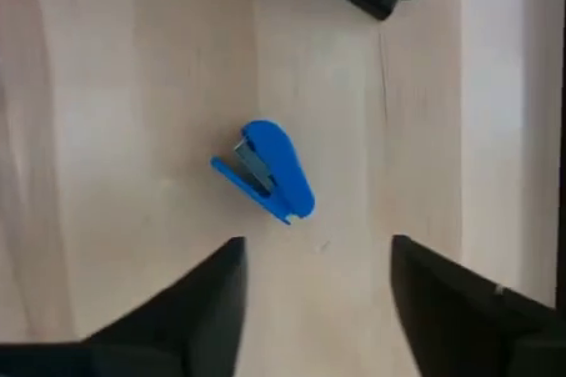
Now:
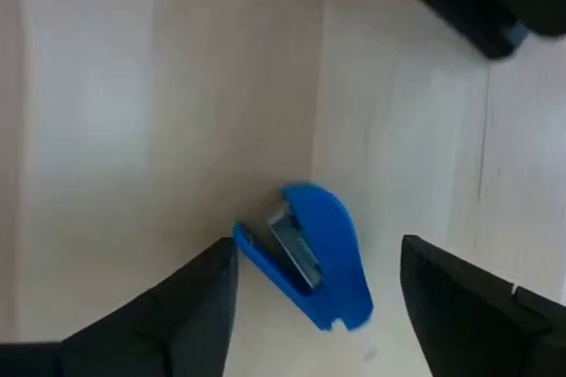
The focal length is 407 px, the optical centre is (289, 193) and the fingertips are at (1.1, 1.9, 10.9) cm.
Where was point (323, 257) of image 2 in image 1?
[274, 169]
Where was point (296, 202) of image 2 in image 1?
[251, 134]
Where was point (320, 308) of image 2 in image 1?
[278, 206]
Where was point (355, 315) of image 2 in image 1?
[303, 208]
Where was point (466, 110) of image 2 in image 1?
[367, 57]
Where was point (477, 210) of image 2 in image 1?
[386, 126]
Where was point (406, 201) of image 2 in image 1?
[331, 124]
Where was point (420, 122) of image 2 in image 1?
[334, 69]
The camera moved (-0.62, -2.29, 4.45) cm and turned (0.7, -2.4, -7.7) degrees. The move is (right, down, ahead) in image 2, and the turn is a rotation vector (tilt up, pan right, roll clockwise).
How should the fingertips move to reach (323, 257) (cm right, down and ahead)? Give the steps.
In image 1: (274, 169)
Lens distortion: small
Corrected for the turn = (274, 169) rotated by (-0.7, 2.4, 7.7) degrees = (294, 173)
Shift in y = 173 - 257 = -84 px
Pixels from centre = 173 - 193 = -20 px
Depth = (focal length * move down - pixels from centre * move ahead) / shift = (407 * (-2.29) - (-20) * 4.45) / (-84) = (-932.03 - (-89)) / (-84) = -843.03 / (-84) = 10.0 cm
Right of the camera = (x - centre x) * depth / focal length = (323 - 289) * 10.0 / 407 = 0.8 cm
Down from the camera = (y - centre y) * depth / focal length = (257 - 193) * 10.0 / 407 = 1.6 cm
From the fingertips = (right, down, depth) - fingertips = (0.8, 1.6, 10.0) - (1.1, 1.9, 10.9) = (-0.3, -0.3, -0.9) cm
If I closed now, would that point be between the fingertips? yes
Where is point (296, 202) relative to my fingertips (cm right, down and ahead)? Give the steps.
In image 1: (251, 134)
Lens distortion: small
Corrected for the turn = (251, 134) rotated by (-0.7, 2.4, 7.7) degrees = (276, 136)
Shift in y = 136 - 202 = -66 px
Pixels from centre = 136 - 193 = -57 px
Depth = (focal length * move down - pixels from centre * move ahead) / shift = (407 * (-2.29) - (-57) * 4.45) / (-66) = (-932.03 - (-253.65)) / (-66) = -678.38 / (-66) = 10.3 cm
Right of the camera = (x - centre x) * depth / focal length = (296 - 289) * 10.3 / 407 = 0.2 cm
Down from the camera = (y - centre y) * depth / focal length = (202 - 193) * 10.3 / 407 = 0.2 cm
From the fingertips = (right, down, depth) - fingertips = (0.2, 0.2, 10.3) - (1.1, 1.9, 10.9) = (-0.9, -1.7, -0.6) cm
If I closed now, would that point be between the fingertips? maybe
